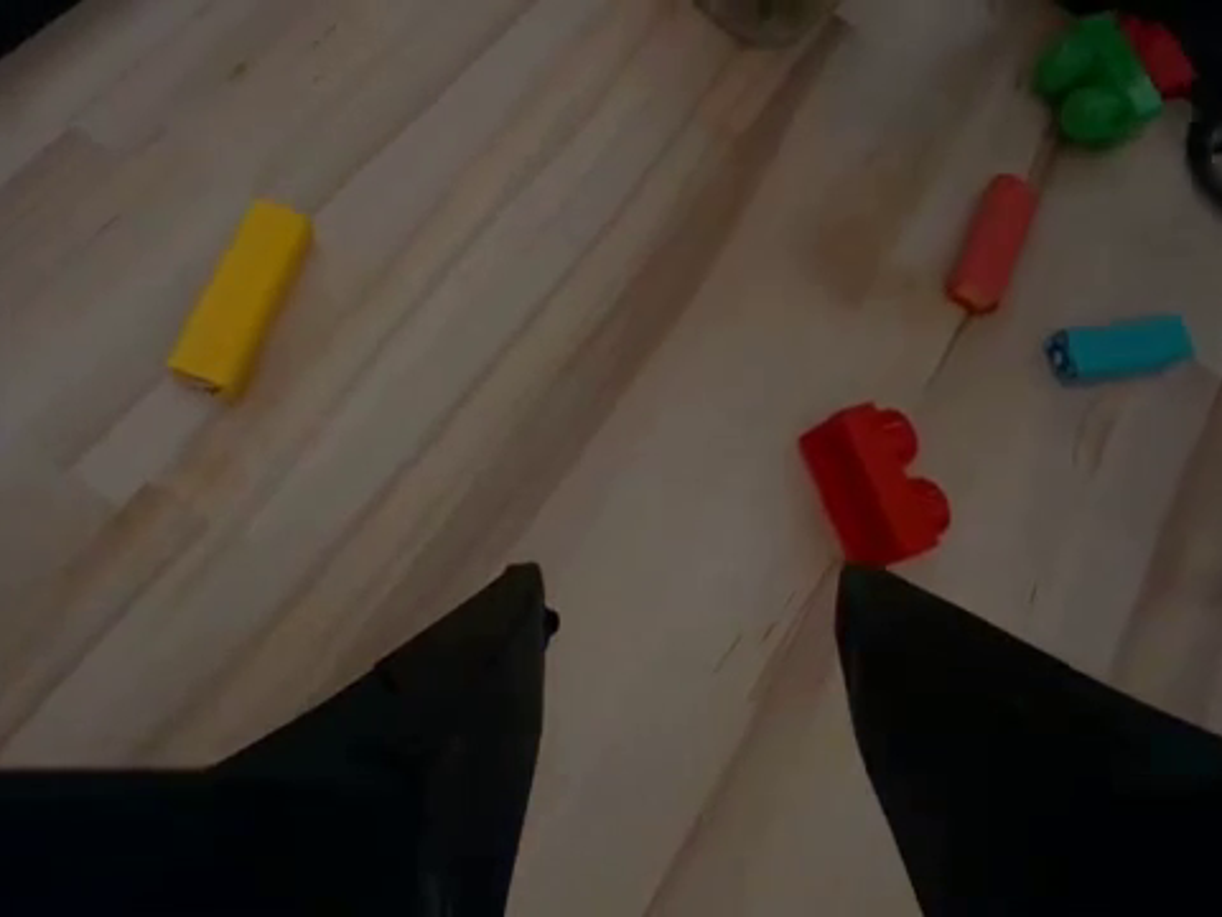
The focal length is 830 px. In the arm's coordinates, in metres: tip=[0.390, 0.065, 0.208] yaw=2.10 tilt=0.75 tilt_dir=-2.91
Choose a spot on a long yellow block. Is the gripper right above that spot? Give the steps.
Long yellow block: at (217, 352)
Spot straight below the gripper: (508, 718)
Error right in the picture ≈ -0.113 m
Error up in the picture ≈ 0.122 m
Picture right, in the arm's axes = (cos(yaw), sin(yaw)) = (cos(2.10), sin(2.10)) = (-0.505, 0.863)
Picture up, in the arm's axes = (-sin(yaw), cos(yaw)) = (-0.863, -0.505)
Move = error right * picture right + error up * picture up = -0.113 * (-0.505, 0.863) + 0.122 * (-0.863, -0.505) = (-0.048, -0.159) m
New position = tip + move = (0.390, 0.065) + (-0.048, -0.159) = (0.342, -0.094) m
Distance to move = sqrt((-0.048)^2 + (-0.159)^2) = 0.166 m
Lined up (within 0.02 m)? 0.166 >= 0.02, so no
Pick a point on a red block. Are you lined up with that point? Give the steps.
Red block: at (884, 505)
Spot straight below the gripper: (508, 718)
Error right in the picture ≈ 0.137 m
Error up in the picture ≈ 0.080 m
Picture right, in the arm's axes = (cos(yaw), sin(yaw)) = (cos(2.10), sin(2.10)) = (-0.505, 0.863)
Picture up, in the arm's axes = (-sin(yaw), cos(yaw)) = (-0.863, -0.505)
Move = error right * picture right + error up * picture up = 0.137 * (-0.505, 0.863) + 0.080 * (-0.863, -0.505) = (-0.138, 0.078) m
New position = tip + move = (0.390, 0.065) + (-0.138, 0.078) = (0.252, 0.143) m
Distance to move = sqrt((-0.138)^2 + 0.078^2) = 0.159 m
Lined up (within 0.02 m)? 0.159 >= 0.02, so no
